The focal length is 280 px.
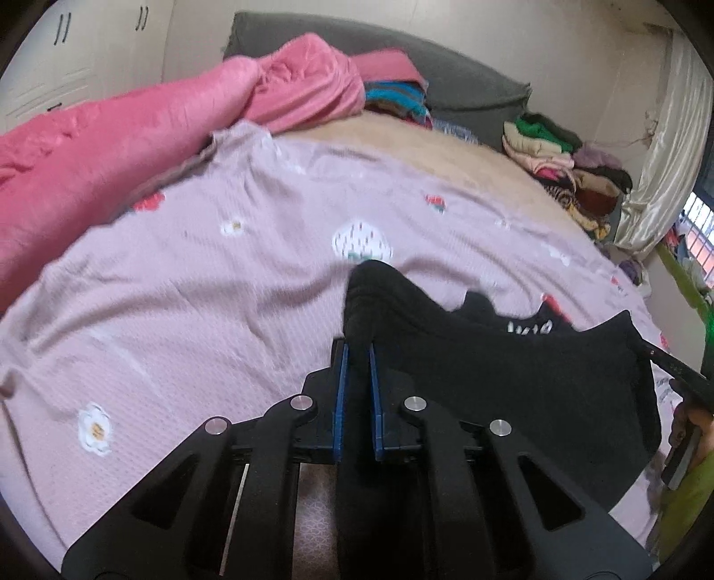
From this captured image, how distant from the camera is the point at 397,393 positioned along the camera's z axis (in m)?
0.08

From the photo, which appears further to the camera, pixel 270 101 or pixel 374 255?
pixel 270 101

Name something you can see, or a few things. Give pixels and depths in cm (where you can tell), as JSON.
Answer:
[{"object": "heaped pink blanket", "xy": [89, 156]}, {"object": "black garment", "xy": [513, 379], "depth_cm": 15.7}]

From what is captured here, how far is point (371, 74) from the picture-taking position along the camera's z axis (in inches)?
45.88

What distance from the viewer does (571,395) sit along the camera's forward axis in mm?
153

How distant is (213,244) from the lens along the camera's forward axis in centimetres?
25.2

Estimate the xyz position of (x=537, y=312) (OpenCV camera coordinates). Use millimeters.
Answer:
(216, 35, 275)

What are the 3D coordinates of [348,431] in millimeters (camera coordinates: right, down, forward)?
(-4, 70, 117)

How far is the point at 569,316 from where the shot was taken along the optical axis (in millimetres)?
316

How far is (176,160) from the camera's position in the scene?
1.013 feet

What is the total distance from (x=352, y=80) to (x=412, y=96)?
0.37 m

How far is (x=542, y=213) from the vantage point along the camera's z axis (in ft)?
2.43

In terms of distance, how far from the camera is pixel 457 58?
4.353 feet

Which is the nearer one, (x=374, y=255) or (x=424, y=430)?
(x=424, y=430)

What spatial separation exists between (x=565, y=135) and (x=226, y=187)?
1.89 meters

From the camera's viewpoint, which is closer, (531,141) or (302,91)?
(302,91)

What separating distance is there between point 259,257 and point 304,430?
0.660 feet

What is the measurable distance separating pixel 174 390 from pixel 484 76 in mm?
2188
